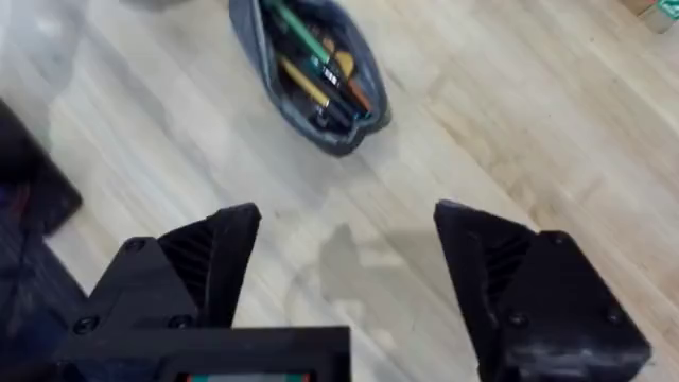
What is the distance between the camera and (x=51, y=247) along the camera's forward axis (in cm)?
48.2

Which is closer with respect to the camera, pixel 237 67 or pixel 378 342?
pixel 378 342

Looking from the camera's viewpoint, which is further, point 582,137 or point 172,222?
point 172,222

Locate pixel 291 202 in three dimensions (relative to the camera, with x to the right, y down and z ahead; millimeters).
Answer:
(-63, 20, 461)

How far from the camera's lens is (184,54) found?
48.3 cm

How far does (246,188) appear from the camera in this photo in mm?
467

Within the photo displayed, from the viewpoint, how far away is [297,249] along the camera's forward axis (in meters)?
0.457

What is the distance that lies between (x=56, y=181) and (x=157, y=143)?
0.132 m

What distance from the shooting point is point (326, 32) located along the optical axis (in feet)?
1.398

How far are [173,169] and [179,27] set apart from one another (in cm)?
17.9

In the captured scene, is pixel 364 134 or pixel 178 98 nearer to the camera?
pixel 364 134

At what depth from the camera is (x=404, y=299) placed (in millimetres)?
443

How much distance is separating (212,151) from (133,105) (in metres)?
0.119

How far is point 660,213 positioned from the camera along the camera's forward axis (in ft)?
1.398

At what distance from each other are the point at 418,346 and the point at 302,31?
37.4 cm

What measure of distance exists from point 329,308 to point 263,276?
8.6cm

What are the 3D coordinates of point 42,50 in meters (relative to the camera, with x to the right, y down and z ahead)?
(-0.387, -0.174, 0.498)

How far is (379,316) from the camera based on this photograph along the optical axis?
17.48 inches

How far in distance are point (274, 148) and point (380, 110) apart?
0.138m

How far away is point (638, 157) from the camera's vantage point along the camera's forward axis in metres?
0.432

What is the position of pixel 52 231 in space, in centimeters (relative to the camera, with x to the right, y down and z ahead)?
(-36.0, 5.7, 47.8)
